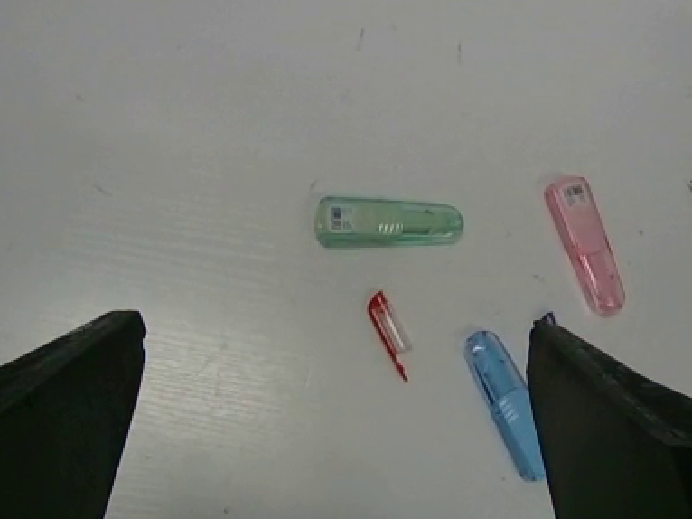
The estimated depth of the surface at [257, 156] from the camera is 41 centimetres.
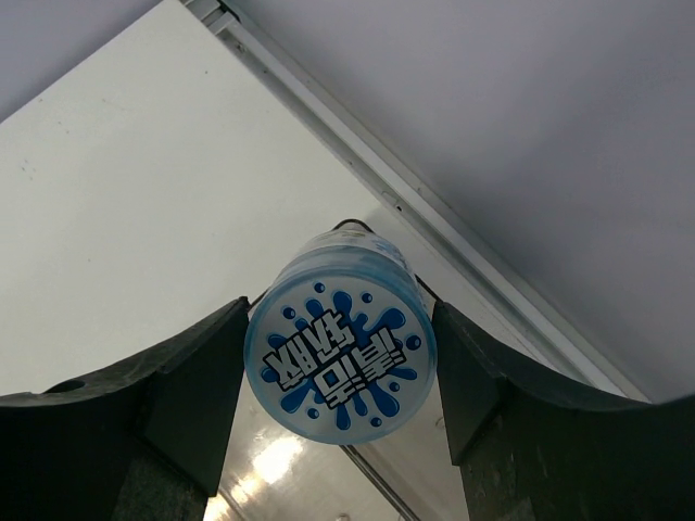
The estimated depth of the surface at [139, 83] from the camera is 30 centimetres.
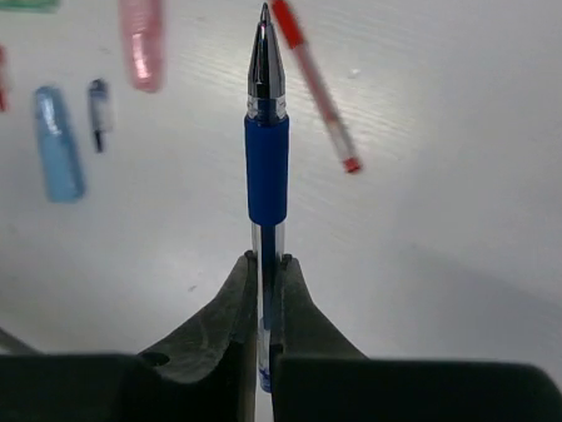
The estimated depth of the surface at [155, 174] from the camera is 34 centimetres.
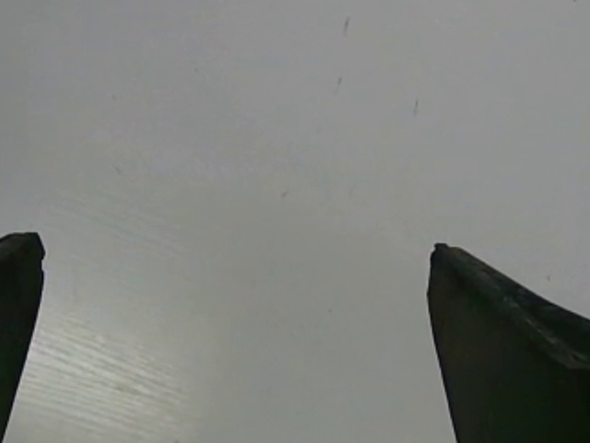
The estimated depth of the surface at [269, 22] from the camera is 55 centimetres.
